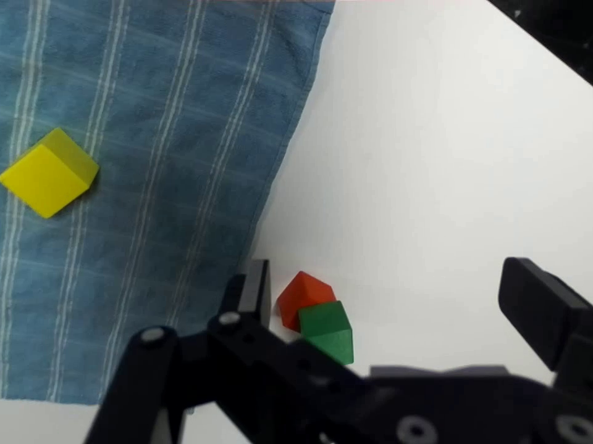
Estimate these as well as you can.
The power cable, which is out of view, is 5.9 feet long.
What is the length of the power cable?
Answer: The power cable is 5.9 feet long.
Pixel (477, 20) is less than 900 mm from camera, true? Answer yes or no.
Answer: Yes
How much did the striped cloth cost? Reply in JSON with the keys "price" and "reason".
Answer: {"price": null, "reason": "The photo doesn't show what the cloth cost."}
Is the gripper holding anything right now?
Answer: No, the gripper's jaws are open and nothing is held between them.
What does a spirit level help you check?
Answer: A spirit level helps you check whether a surface is perfectly horizontal or vertical.
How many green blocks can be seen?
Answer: There is one green block.
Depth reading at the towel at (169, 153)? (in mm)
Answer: Approximately 405 mm
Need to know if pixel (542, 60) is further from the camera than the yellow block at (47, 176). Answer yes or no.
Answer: Yes
